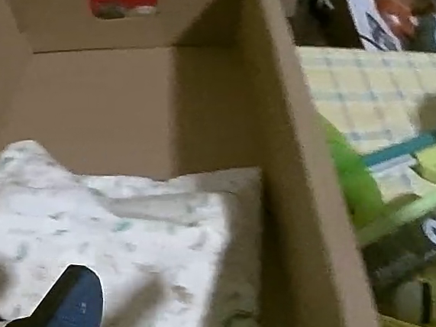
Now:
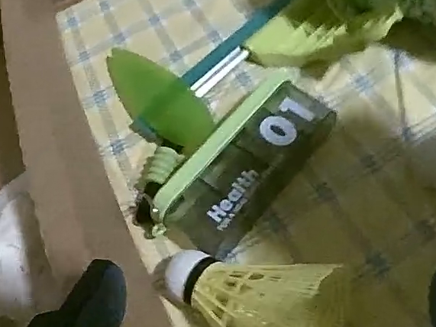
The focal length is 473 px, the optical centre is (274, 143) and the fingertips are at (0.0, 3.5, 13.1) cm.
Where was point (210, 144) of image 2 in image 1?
[386, 219]
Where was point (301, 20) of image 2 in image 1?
out of view
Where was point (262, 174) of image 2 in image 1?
[418, 259]
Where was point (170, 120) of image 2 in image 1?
[349, 187]
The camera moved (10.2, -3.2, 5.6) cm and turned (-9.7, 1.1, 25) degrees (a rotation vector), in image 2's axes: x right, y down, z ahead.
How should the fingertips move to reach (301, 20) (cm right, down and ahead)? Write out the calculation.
Same point in image 1: out of view, so can't triangulate
Depth by eye ≈ 30.4 cm
Right of the camera ≈ 1.8 cm
Down from the camera ≈ -8.1 cm
Offset = (right, down, depth) - fingertips = (1.8, -8.1, 30.4) - (0.0, 3.5, 13.1) = (1.8, -11.6, 17.3) cm
Between the fingers? no
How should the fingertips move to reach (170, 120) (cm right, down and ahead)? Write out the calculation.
Same point in image 1: (349, 187)
Lens distortion: small
Without the rotation = (349, 187) rotated by (9.7, -1.1, -25) degrees = (335, 75)
Disparity in x = 335 - 170 = 165 px
Pixels from centre = 335 - 274 = 61 px
Depth = (focal length · move right - pixels from centre · move ahead) / disparity = (473 · 10.2 - 61 · 5.6) / 165 = (4824.6 - 341.6) / 165 = 4483 / 165 = 27.2 cm
Right of the camera = (x - centre x) · depth / focal length = (170 - 274) · 27.2 / 473 = -6.0 cm
Down from the camera = (y - centre y) · depth / focal length = (120 - 143) · 27.2 / 473 = -1.3 cm
Offset = (right, down, depth) - fingertips = (-6.0, -1.3, 27.2) - (0.0, 3.5, 13.1) = (-6.0, -4.8, 14.1) cm
Between the fingers? no
